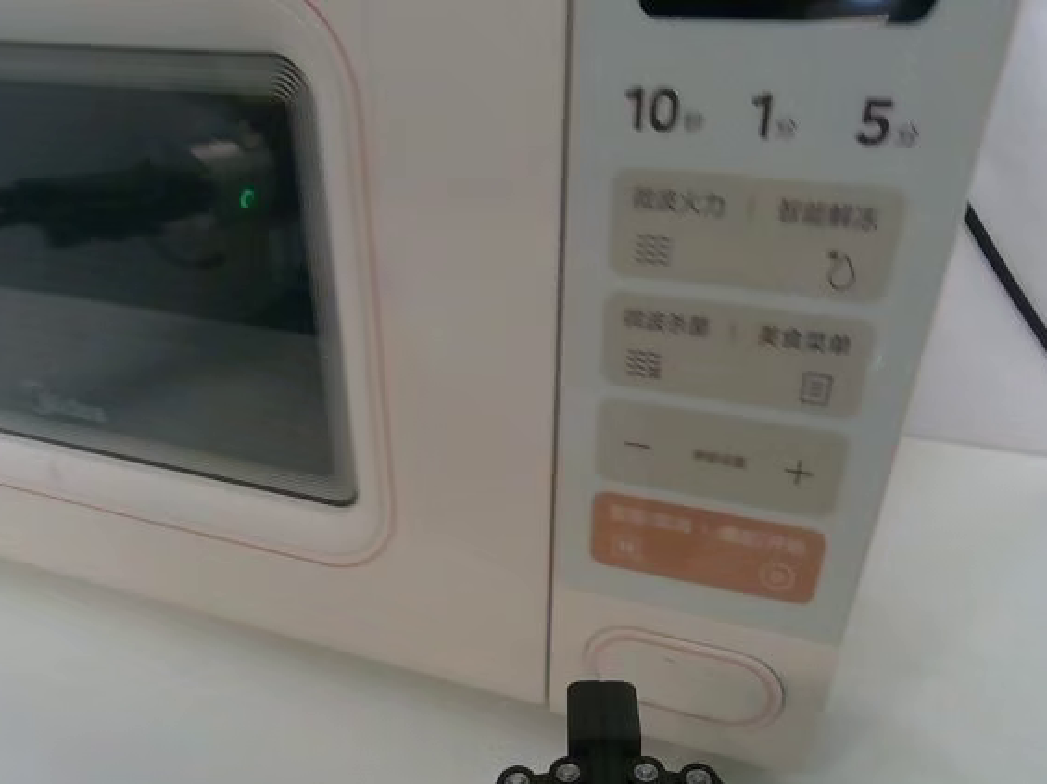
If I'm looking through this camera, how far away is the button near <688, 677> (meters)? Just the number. 0.210
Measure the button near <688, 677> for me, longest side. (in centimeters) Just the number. 5.6
